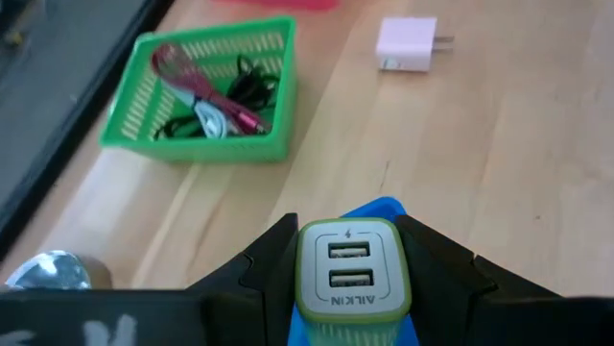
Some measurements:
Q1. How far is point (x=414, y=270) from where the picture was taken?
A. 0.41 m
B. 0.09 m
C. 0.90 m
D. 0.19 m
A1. B.

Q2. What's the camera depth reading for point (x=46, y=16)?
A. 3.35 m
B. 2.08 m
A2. B.

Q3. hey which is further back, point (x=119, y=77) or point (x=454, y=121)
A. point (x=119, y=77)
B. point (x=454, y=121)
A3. A.

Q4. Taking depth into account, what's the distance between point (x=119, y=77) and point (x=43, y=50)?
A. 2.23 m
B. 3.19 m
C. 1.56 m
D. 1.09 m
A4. A.

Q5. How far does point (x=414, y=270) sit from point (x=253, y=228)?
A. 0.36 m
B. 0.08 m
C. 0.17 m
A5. C.

